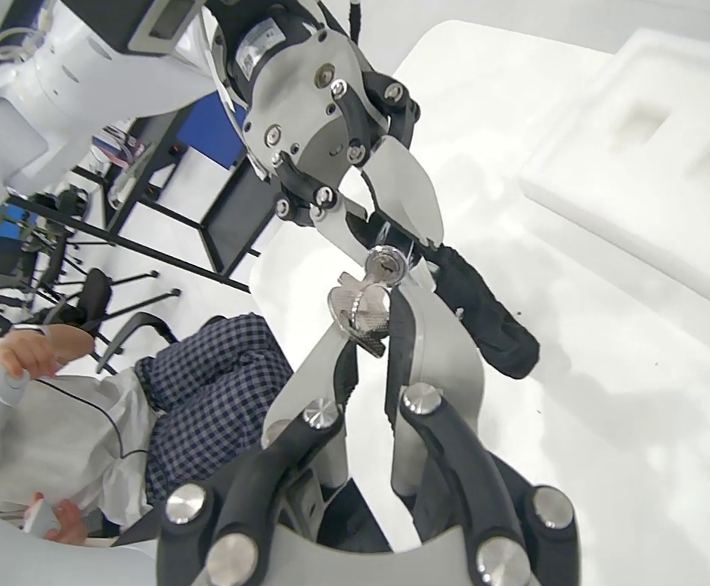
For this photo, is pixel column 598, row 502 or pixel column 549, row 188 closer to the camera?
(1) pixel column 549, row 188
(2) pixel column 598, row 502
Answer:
(2) pixel column 598, row 502
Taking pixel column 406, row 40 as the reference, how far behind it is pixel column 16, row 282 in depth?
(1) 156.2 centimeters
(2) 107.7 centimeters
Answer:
(1) 156.2 centimeters
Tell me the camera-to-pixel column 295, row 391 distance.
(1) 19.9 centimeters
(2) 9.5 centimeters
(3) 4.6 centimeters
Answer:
(2) 9.5 centimeters
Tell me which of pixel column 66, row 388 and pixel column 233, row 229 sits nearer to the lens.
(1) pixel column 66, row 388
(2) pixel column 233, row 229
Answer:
(1) pixel column 66, row 388
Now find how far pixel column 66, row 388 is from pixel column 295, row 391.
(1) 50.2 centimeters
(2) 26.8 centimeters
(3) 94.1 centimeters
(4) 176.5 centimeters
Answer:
(3) 94.1 centimeters
